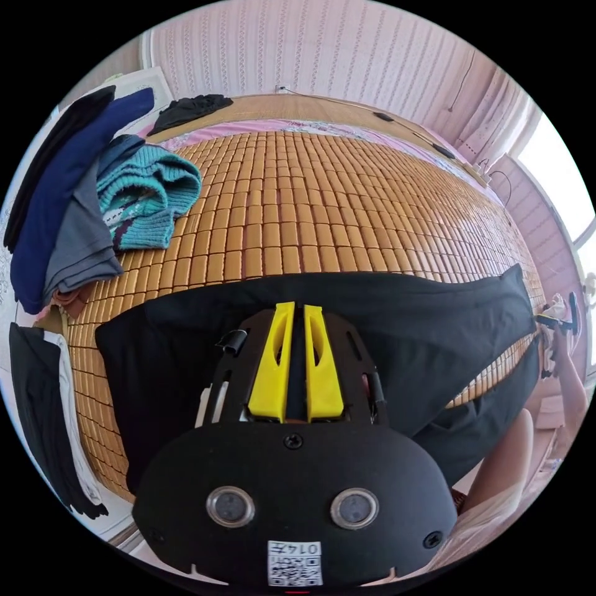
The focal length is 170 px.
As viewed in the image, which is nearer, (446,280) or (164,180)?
(164,180)

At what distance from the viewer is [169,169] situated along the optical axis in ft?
0.569

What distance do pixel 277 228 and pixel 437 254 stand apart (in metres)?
0.284

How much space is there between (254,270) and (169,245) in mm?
142

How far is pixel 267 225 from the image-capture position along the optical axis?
225 millimetres

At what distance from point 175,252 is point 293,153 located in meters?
0.320

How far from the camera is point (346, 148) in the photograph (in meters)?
0.347

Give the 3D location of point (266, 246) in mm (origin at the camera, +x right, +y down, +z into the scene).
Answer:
(-46, -72, 214)

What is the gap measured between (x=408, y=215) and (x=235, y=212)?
30.7cm

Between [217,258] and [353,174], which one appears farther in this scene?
[353,174]

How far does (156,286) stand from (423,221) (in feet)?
1.525

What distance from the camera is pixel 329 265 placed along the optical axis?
216mm

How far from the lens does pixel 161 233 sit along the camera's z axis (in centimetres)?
18.5

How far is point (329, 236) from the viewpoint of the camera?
0.231 meters

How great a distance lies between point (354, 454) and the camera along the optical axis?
4.1cm

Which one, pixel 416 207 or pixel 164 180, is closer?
pixel 164 180

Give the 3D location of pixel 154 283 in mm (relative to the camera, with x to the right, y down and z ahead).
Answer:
(-199, -26, 186)

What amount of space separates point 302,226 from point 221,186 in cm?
17.2

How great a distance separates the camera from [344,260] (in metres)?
0.221

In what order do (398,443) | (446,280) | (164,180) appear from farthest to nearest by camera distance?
(446,280) → (164,180) → (398,443)

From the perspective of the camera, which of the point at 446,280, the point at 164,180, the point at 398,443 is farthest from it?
the point at 446,280

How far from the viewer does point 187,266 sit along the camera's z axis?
0.197 metres

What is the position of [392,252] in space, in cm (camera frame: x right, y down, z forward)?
(13.5, -7.5, 23.7)
